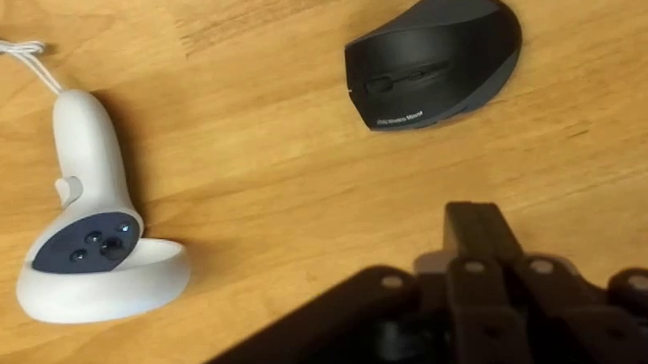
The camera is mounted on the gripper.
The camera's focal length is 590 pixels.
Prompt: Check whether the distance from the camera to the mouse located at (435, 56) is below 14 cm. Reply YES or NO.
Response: NO.

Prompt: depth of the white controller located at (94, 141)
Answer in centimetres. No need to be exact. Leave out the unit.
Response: 36

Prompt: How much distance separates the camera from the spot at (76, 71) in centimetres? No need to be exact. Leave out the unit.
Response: 37

